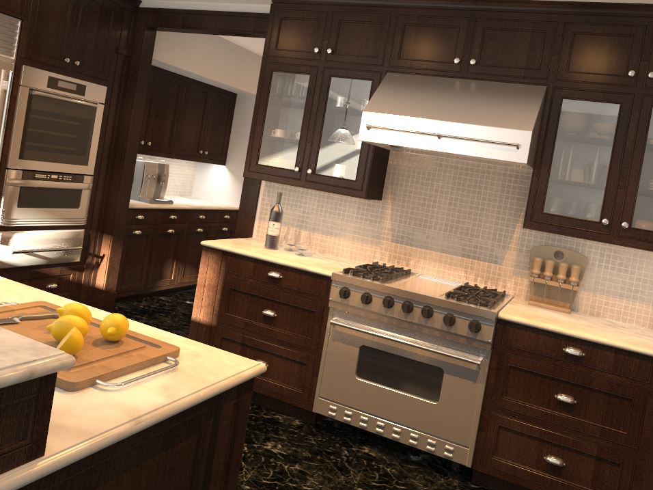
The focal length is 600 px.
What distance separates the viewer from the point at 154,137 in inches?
222

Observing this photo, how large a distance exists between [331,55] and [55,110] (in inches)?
81.1

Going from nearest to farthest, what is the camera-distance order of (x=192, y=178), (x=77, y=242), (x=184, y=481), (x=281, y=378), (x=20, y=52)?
(x=184, y=481)
(x=281, y=378)
(x=20, y=52)
(x=77, y=242)
(x=192, y=178)

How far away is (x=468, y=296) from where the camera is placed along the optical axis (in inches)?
133

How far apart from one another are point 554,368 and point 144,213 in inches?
145

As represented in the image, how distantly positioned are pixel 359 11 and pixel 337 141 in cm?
83

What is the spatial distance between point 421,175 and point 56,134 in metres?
2.63

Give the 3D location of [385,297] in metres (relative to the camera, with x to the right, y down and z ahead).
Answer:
(0.32, 0.28, 3.29)

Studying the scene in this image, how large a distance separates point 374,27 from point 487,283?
1719 millimetres

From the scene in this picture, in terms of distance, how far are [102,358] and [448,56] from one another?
106 inches

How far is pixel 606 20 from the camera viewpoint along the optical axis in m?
3.10

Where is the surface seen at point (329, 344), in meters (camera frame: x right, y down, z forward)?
(0.02, 0.56, 3.49)

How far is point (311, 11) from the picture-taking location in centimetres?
379

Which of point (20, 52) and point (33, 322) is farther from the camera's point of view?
point (20, 52)

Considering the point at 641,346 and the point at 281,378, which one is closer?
the point at 641,346

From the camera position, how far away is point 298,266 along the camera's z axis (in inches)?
140

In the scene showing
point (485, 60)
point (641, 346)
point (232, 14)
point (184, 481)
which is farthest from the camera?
point (232, 14)

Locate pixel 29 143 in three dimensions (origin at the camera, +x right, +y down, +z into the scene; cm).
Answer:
(-206, -70, 413)

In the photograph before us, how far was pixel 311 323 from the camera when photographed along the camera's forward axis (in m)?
3.56

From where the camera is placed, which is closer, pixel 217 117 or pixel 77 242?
pixel 77 242

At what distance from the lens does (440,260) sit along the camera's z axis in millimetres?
3836

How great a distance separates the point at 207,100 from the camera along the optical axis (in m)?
6.24

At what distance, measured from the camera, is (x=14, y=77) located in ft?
12.9
